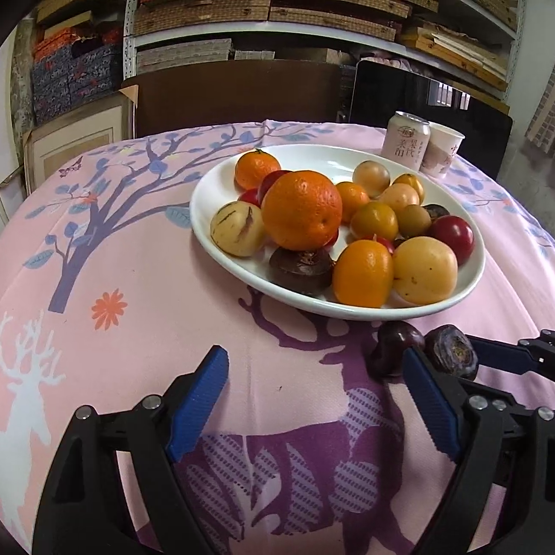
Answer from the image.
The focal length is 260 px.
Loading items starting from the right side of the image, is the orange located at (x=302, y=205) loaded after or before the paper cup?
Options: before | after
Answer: after
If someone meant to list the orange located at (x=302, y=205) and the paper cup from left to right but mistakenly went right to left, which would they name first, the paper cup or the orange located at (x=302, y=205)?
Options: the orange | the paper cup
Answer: the paper cup
